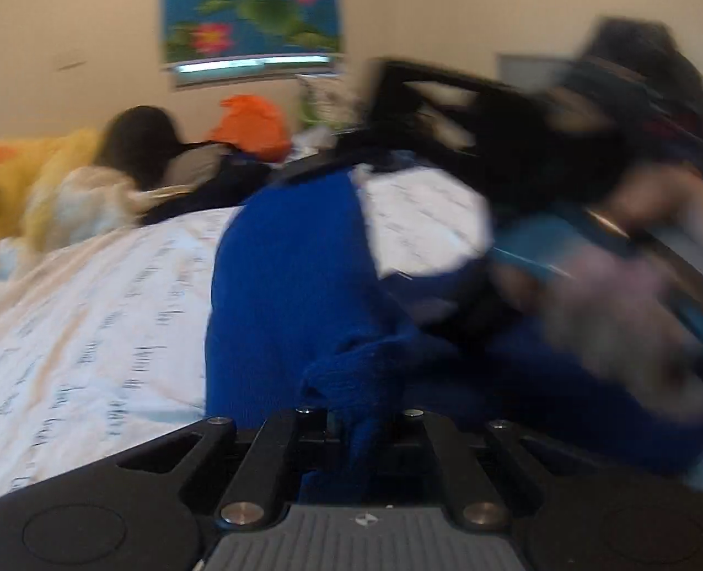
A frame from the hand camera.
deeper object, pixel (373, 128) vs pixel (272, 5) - pixel (272, 5)
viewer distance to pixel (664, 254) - 0.4 feet
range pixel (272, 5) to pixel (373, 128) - 8.6 feet
